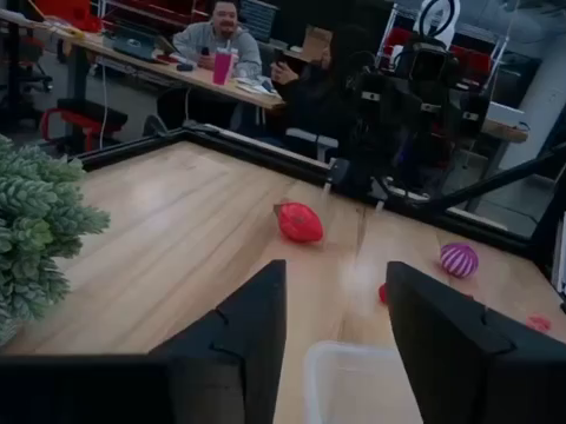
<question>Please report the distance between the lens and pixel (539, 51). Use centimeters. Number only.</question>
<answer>437.5</answer>
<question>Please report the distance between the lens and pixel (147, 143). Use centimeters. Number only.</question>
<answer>69.4</answer>
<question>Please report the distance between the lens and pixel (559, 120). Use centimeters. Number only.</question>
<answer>444.6</answer>
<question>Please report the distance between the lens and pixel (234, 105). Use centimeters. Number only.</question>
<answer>269.4</answer>
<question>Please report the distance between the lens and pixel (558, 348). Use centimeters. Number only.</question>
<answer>5.8</answer>
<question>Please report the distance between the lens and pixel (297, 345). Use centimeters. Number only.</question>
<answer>32.9</answer>
